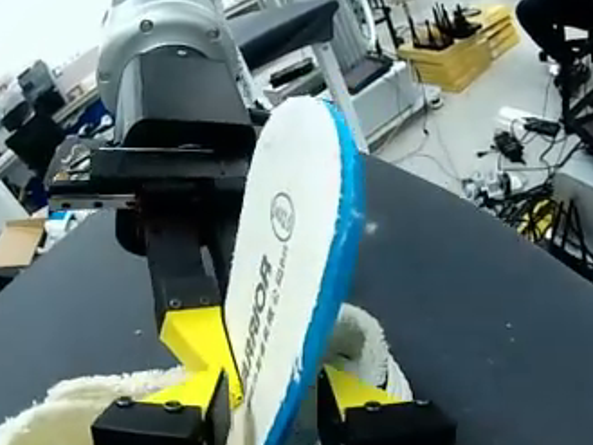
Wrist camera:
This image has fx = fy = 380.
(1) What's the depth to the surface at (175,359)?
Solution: The surface at (175,359) sits about 9.4 inches away.
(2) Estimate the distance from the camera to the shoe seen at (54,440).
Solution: It's roughly 4.1 inches from the lens.
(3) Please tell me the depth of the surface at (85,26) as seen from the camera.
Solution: Its depth is about 135.2 inches.
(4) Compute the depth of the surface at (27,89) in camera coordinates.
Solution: Approximately 125.8 inches.
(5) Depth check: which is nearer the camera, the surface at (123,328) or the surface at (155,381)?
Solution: I'd say the surface at (155,381).
